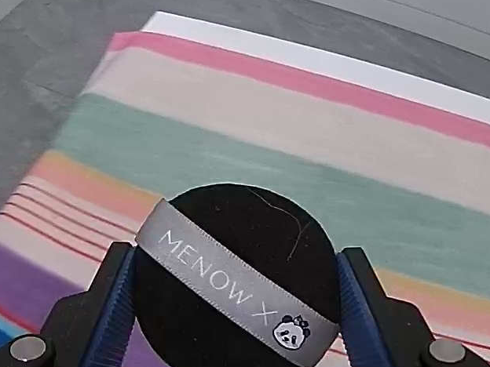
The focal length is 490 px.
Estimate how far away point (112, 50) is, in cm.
55.5
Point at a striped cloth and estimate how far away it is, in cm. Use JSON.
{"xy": [474, 220], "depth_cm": 39.5}
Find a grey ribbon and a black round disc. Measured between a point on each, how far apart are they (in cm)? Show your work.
Grey ribbon: at (243, 295), depth ≈ 11.1 cm
Black round disc: at (257, 224), depth ≈ 12.1 cm
Offset across the image ≈ 1.6 cm
Depth offset = 12.1 - 11.1 = 1.0 cm
Distance = √(offset across the image² + depth offset²) = √(1.6² + 1.0²) = 1.9 cm
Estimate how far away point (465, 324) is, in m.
0.337
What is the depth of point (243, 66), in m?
0.522
